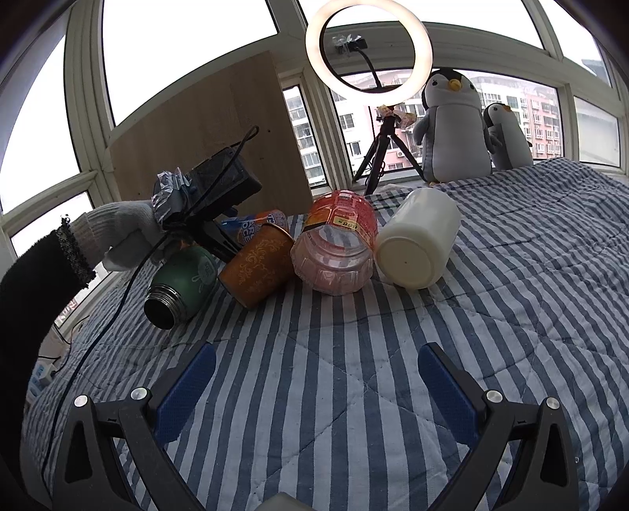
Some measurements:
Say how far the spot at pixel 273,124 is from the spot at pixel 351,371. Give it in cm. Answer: ~49.2 centimetres.
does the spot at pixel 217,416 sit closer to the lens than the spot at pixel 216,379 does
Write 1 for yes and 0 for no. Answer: 1
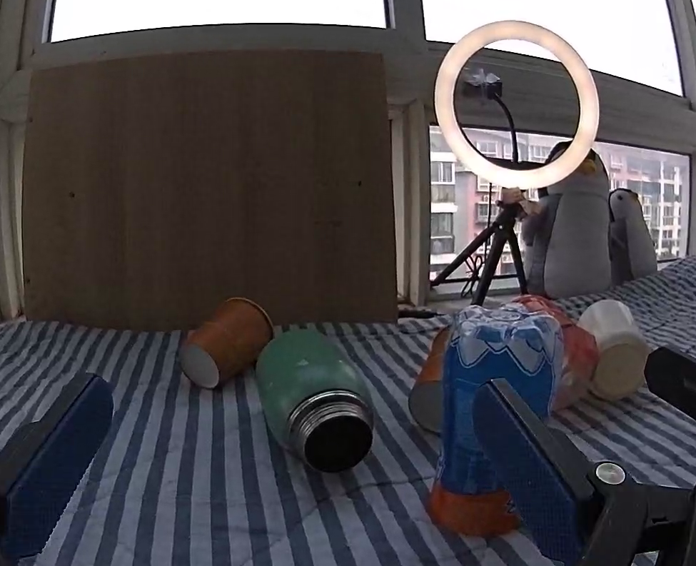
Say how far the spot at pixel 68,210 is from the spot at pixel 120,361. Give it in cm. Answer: ~25.8 centimetres.
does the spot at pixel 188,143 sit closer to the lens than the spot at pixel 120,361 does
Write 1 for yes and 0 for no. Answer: 0
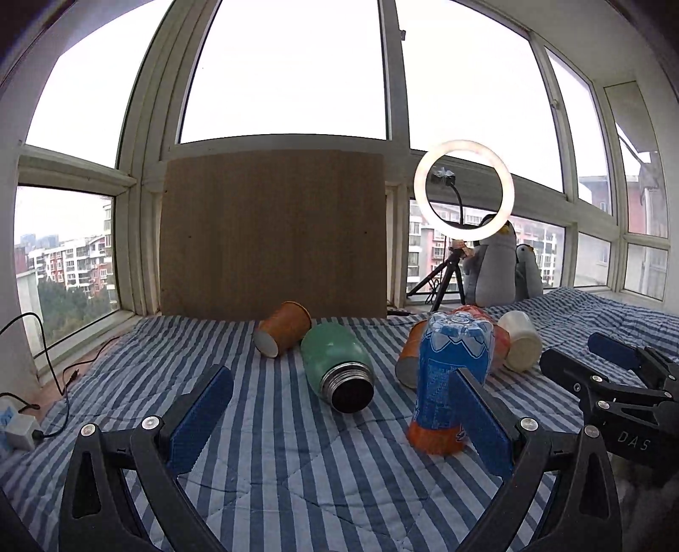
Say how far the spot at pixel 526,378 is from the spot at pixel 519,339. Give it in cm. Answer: ~6.2 centimetres.
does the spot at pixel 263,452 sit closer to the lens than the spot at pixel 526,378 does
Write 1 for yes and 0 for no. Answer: 1
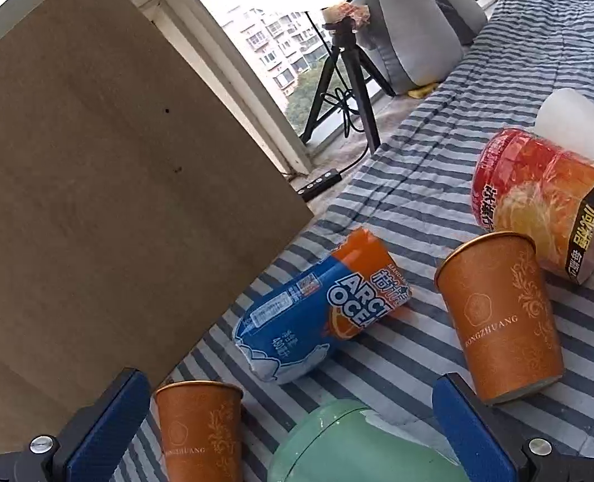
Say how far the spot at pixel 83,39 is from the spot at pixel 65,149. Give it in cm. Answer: ~11.7 centimetres.
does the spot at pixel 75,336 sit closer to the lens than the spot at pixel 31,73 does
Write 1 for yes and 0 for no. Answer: 0
